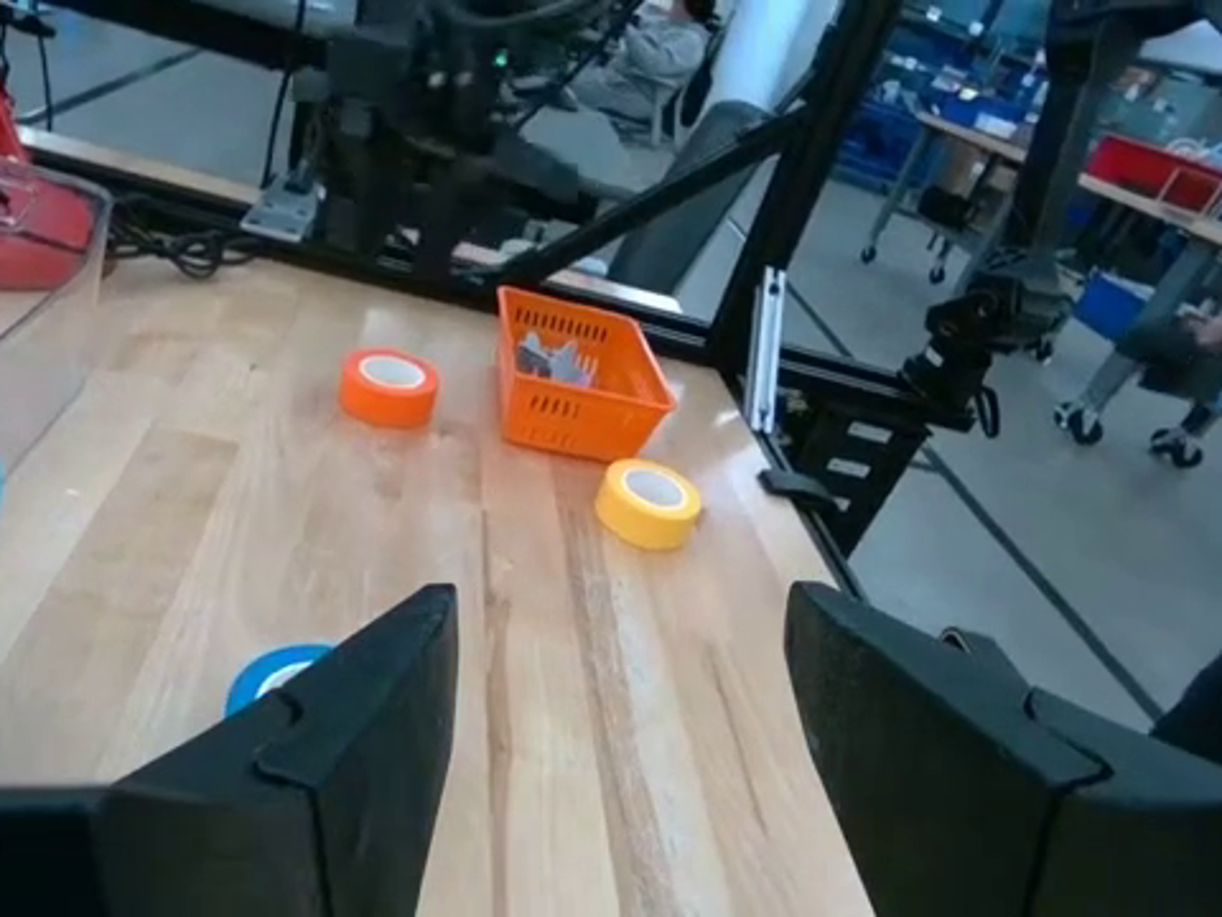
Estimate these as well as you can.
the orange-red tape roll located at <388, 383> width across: 5.9cm
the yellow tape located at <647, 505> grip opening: 5.8cm
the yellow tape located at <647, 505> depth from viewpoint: 48.2cm
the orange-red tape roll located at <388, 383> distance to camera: 51.3cm
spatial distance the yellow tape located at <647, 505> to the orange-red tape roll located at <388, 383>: 17.7cm
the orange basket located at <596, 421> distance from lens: 53.3cm
